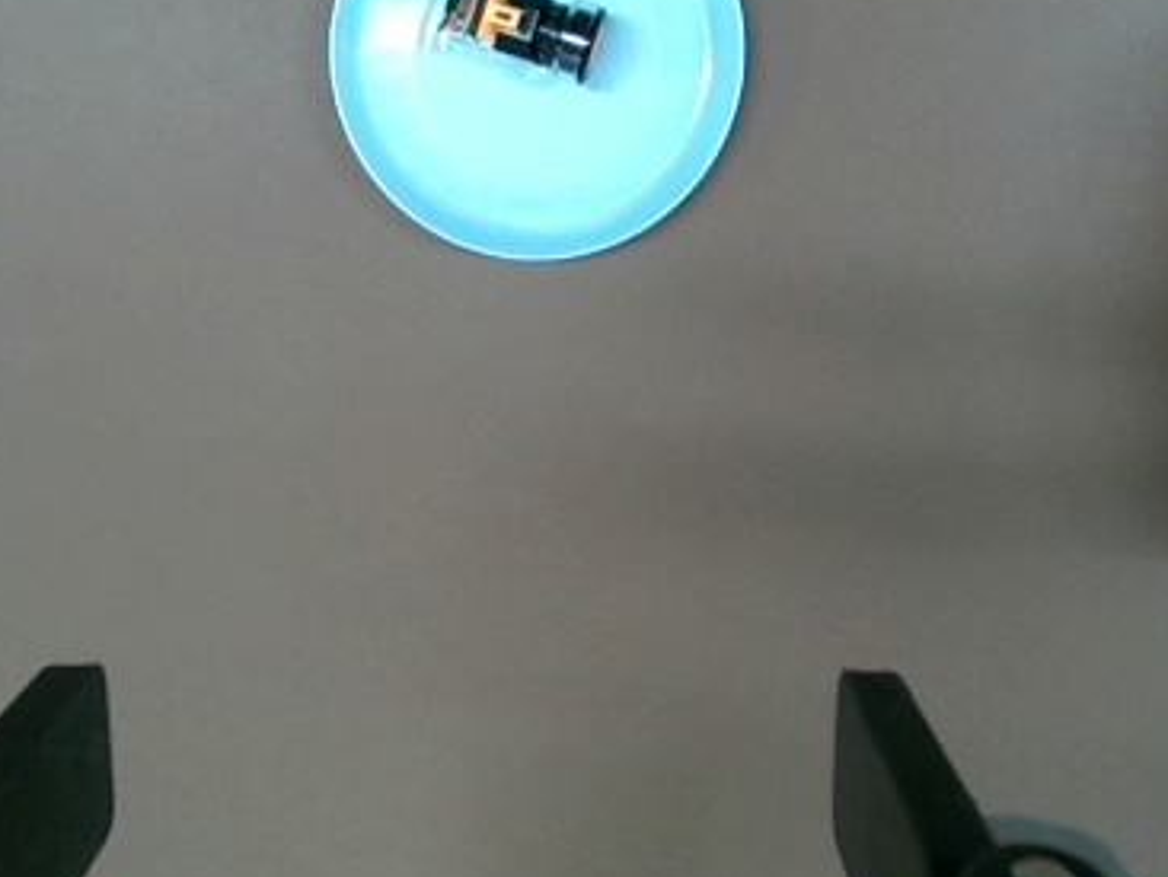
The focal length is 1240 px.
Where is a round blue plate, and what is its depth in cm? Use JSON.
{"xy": [515, 161], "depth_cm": 57.0}
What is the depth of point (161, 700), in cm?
60.9
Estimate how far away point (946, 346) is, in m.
0.580
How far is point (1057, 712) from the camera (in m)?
0.600
